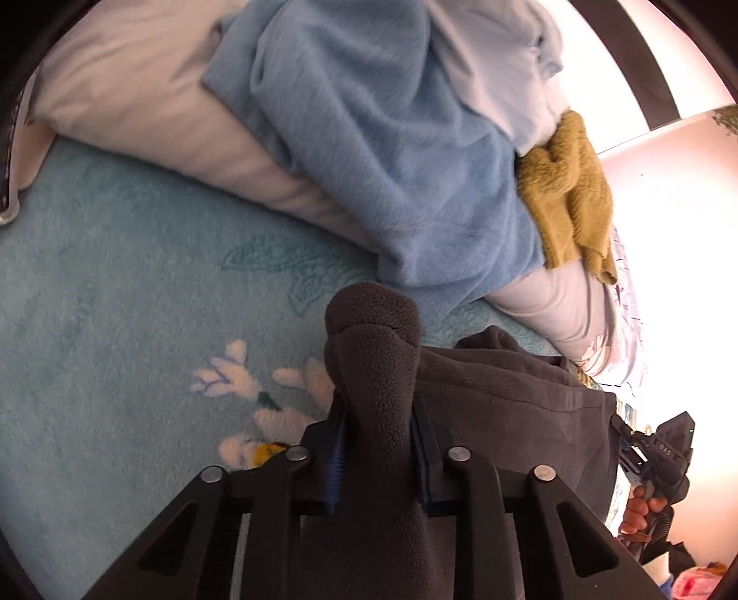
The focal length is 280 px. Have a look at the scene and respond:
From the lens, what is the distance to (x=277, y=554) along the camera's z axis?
0.043 m

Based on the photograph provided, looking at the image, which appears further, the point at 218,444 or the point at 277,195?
the point at 277,195

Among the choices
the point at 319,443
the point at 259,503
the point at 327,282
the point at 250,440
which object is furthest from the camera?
the point at 327,282

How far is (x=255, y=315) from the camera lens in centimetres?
12.8

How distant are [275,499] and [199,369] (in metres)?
0.076

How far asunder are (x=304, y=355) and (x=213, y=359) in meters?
0.045

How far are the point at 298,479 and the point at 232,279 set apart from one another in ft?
0.319

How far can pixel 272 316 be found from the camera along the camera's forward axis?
133 millimetres

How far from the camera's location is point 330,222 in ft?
0.511

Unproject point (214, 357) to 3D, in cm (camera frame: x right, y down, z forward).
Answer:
(-7.2, 1.6, 11.4)

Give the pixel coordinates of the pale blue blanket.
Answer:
[116,300]

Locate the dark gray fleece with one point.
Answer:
[508, 406]

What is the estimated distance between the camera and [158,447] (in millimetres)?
90

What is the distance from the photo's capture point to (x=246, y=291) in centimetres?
12.8

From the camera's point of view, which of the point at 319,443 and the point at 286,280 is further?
the point at 286,280

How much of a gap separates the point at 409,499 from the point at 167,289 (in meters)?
0.134

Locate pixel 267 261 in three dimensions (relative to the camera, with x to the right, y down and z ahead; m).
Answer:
(-0.054, -0.031, 0.137)

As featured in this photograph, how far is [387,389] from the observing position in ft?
0.320

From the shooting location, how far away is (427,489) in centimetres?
7.0
